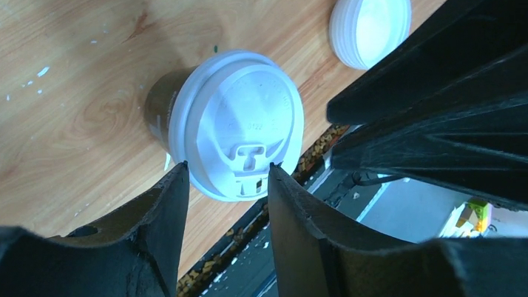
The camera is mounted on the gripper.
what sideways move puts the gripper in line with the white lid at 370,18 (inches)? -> right by 5.7 inches
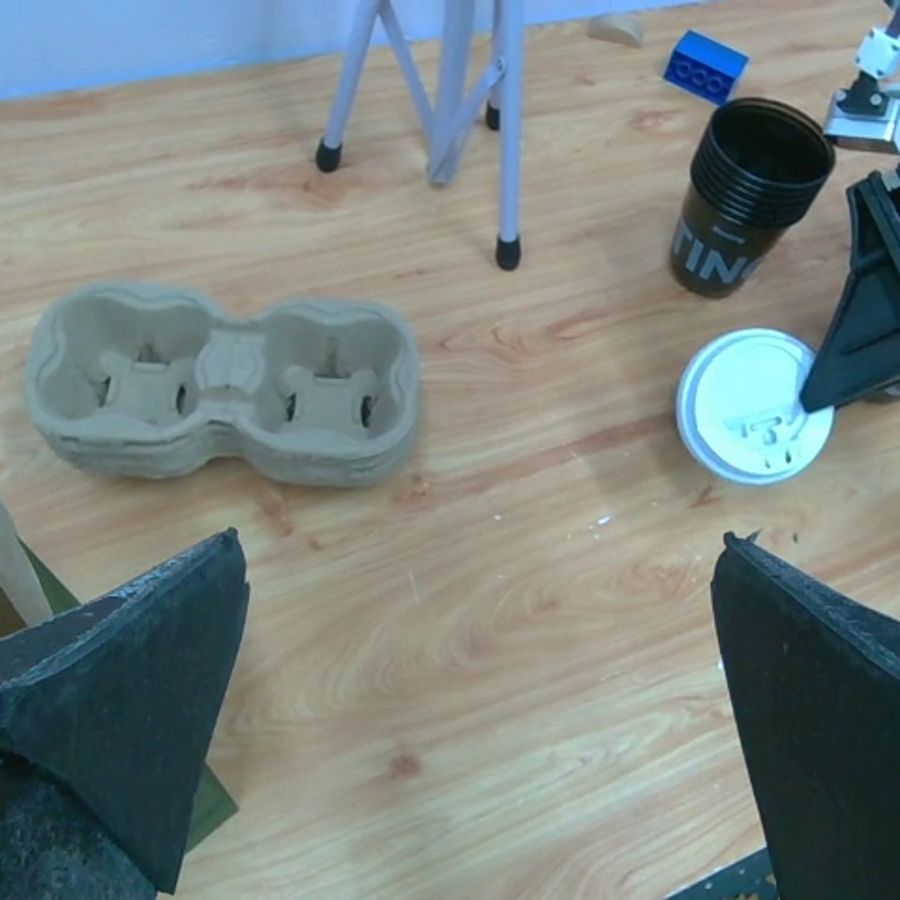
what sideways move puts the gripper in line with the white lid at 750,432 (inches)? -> right by 5.9 inches
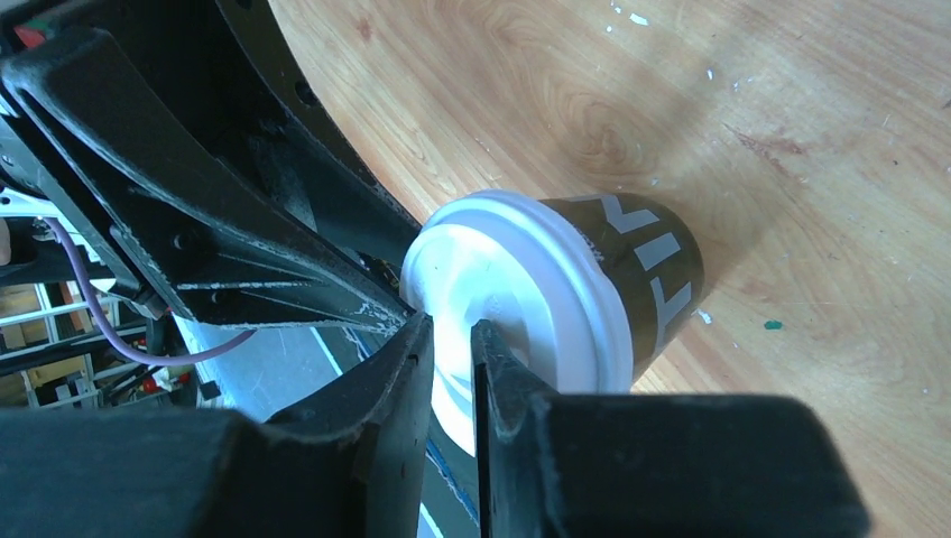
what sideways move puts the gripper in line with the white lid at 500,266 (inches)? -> right by 0.6 inches
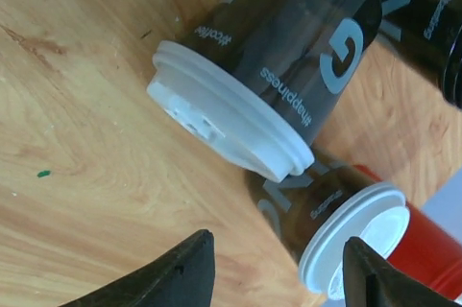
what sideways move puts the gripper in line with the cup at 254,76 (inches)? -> left by 0.4 inches
